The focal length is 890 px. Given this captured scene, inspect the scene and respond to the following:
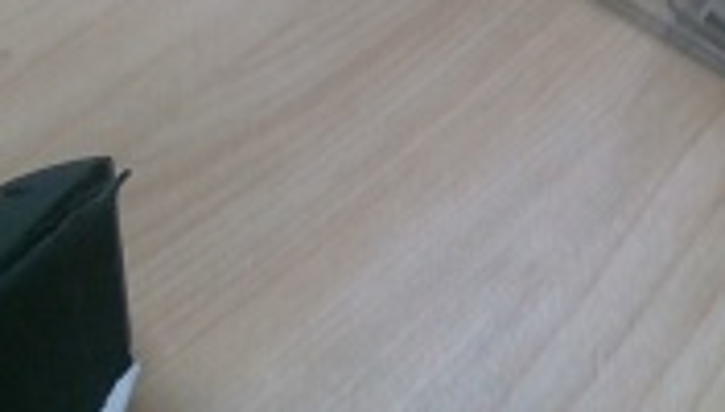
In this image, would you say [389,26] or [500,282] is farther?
[389,26]

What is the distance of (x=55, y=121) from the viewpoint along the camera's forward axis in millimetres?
217

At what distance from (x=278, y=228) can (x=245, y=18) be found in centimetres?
6.4

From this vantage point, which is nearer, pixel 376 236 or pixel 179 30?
pixel 376 236

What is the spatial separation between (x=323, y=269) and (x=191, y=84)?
6.2 centimetres

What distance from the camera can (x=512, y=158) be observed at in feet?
0.680

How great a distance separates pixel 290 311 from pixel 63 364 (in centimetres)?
10.7

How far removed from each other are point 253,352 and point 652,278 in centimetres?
8.6

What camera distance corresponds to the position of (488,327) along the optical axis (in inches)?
7.33

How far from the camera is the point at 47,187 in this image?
0.086 metres

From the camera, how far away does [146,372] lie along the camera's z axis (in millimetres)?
184

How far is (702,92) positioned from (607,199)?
4.1 cm

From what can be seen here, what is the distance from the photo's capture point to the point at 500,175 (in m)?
0.205

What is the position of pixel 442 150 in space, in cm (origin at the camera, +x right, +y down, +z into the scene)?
(1.9, -1.3, 20.9)

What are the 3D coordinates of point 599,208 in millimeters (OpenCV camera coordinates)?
(53, 0, 199)

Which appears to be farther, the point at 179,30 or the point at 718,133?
the point at 179,30

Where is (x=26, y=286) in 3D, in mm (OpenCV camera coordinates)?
(-28, 7, 76)

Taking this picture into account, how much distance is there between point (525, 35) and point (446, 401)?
0.099 meters

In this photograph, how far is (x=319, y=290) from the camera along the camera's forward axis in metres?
0.192

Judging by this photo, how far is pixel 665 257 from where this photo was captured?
0.192m

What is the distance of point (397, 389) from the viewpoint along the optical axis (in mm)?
180
